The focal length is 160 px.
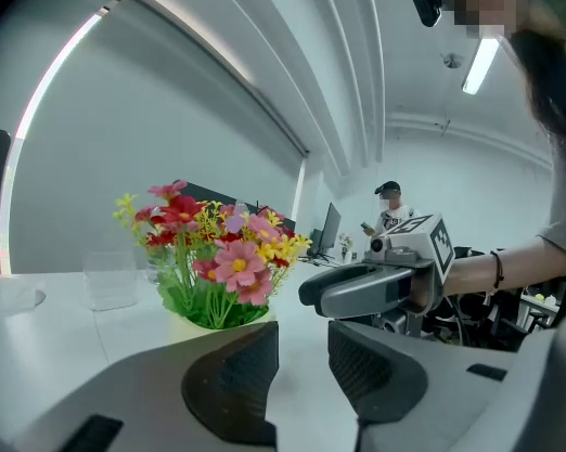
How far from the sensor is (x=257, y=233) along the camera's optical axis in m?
0.104

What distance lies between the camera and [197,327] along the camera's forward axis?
120mm

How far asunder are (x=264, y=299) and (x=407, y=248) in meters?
0.158

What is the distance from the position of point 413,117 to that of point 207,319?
2.940 m

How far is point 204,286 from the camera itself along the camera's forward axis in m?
0.127

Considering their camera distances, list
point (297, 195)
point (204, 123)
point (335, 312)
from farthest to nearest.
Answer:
point (297, 195)
point (204, 123)
point (335, 312)

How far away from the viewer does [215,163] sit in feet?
2.736

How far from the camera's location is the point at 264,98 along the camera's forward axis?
99.6 cm

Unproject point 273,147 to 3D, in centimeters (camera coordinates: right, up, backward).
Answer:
(-7.8, 59.6, -121.2)

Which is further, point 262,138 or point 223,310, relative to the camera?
point 262,138

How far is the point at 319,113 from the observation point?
1.247 m

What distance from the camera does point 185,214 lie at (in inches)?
4.29

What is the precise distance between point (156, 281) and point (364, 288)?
1.392ft

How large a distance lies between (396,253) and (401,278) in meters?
0.043

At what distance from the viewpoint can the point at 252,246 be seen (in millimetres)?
98

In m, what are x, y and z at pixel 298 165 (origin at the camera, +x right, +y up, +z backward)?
(0.144, 0.595, -1.562)

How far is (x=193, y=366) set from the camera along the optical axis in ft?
0.145

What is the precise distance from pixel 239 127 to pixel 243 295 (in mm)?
1063

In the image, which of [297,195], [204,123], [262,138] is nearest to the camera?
[204,123]

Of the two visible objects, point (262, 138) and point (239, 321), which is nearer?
point (239, 321)

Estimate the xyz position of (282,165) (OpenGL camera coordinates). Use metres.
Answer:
(-0.010, 0.505, -1.339)

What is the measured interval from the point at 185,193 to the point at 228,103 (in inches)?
27.70

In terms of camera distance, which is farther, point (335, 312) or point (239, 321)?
point (239, 321)
